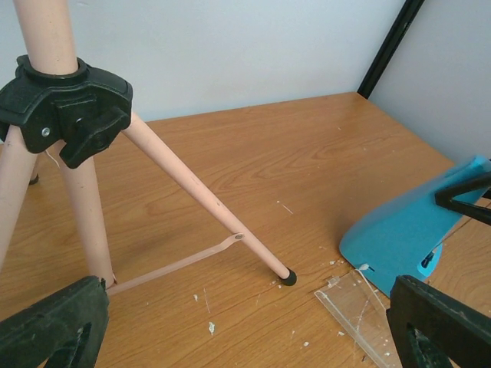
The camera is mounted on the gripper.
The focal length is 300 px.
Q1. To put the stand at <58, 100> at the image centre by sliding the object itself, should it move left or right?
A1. Right

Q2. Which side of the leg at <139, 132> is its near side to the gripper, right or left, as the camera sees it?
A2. Right

